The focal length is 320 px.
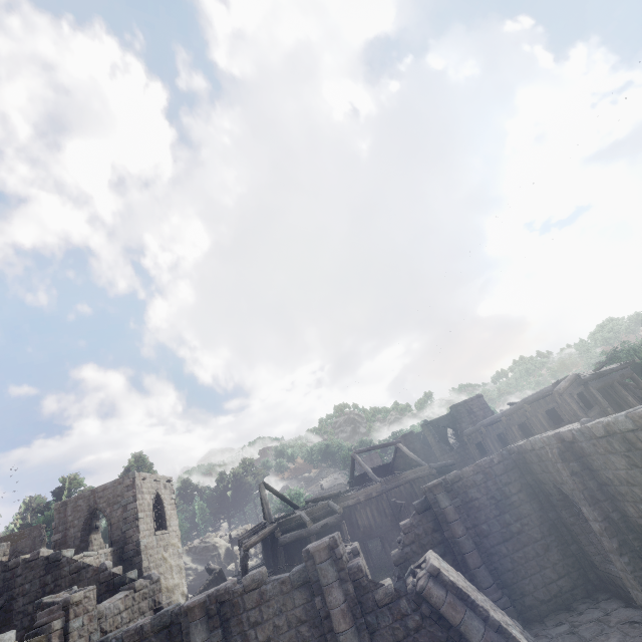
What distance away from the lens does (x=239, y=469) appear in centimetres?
6506

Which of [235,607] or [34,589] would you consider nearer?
[235,607]

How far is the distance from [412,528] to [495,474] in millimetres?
4848

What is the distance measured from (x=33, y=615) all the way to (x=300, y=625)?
15625mm

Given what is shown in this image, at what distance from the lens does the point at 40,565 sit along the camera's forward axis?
1725 cm

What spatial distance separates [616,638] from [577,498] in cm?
421

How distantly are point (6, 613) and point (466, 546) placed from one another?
917 inches

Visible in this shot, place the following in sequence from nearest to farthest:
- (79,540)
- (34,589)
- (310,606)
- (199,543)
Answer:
(310,606), (34,589), (79,540), (199,543)

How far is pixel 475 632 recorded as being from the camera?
9.55m

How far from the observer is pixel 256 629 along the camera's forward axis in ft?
35.3

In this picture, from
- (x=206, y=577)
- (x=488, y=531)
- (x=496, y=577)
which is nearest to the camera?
(x=496, y=577)

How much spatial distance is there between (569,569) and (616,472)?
24.6 ft

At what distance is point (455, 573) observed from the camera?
11.2 m

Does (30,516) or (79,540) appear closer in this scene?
(79,540)

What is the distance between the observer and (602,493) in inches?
424

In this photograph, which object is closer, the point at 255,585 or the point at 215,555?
the point at 255,585

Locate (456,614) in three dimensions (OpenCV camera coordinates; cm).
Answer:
(416, 898, 982)

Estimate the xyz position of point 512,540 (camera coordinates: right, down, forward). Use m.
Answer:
(8.75, 10.04, 14.70)

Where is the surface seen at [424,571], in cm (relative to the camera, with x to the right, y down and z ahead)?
(346, 835, 1070)

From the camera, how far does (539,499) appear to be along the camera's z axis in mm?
15086

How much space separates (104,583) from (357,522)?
16.2 metres

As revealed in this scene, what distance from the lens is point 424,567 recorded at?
11.2 meters

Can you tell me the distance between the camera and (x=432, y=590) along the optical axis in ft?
33.4
